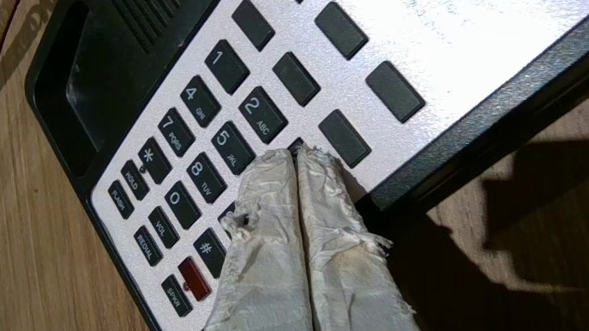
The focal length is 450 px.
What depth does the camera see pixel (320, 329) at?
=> Approximately 8 cm
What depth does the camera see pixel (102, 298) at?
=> Approximately 23 cm
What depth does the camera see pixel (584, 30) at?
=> Approximately 10 cm
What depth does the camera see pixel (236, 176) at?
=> Approximately 15 cm
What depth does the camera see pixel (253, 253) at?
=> Approximately 9 cm
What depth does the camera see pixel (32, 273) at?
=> Approximately 25 cm
